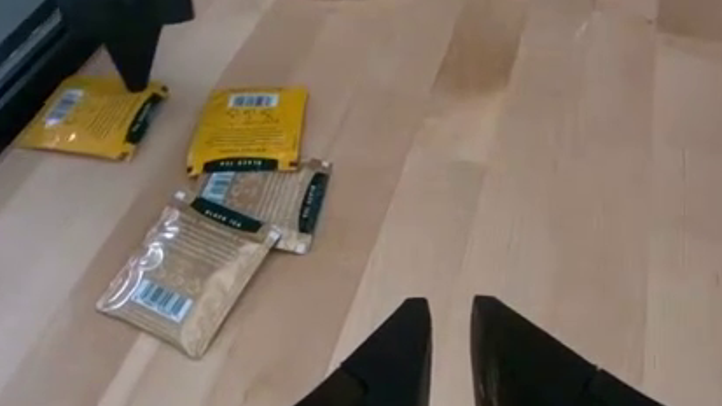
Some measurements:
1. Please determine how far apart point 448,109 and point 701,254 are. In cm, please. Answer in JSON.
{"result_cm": 16.9}
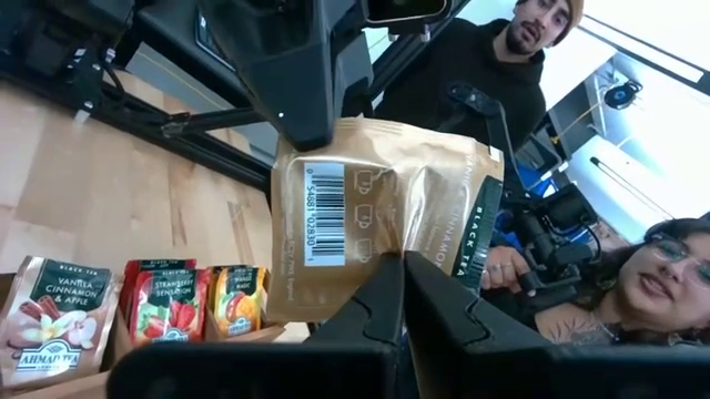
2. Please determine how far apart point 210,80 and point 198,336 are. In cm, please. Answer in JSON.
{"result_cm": 60.9}
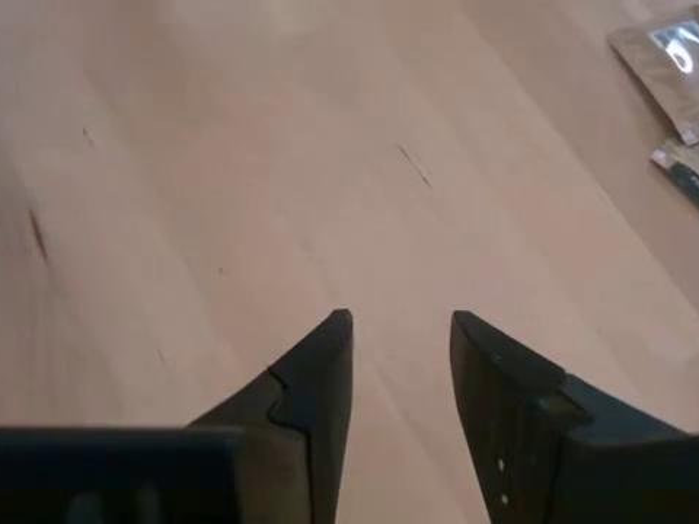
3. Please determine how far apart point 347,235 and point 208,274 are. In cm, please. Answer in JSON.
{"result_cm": 6.4}
